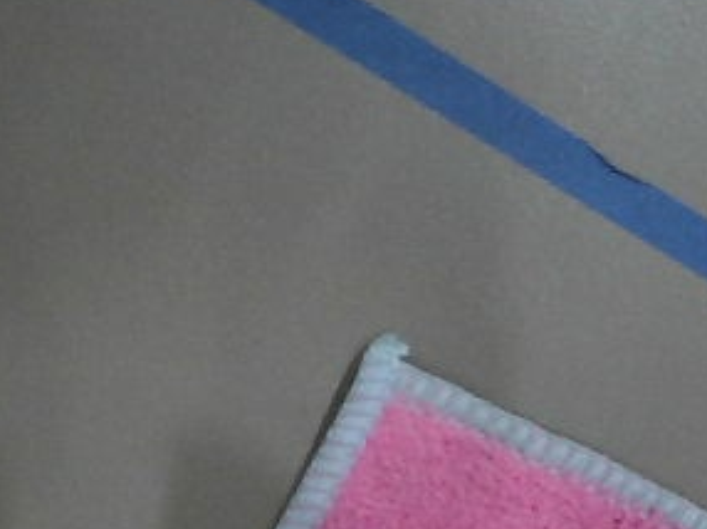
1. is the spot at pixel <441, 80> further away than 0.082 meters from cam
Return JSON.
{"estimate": true}
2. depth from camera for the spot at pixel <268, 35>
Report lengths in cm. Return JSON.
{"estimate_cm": 19.1}
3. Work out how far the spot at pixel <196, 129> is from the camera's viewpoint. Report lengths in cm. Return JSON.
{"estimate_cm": 18.9}
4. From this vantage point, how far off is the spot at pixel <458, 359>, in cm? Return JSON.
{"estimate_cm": 20.6}
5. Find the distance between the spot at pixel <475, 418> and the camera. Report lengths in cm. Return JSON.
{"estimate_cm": 20.7}
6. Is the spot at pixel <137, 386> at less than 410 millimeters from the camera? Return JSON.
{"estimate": true}
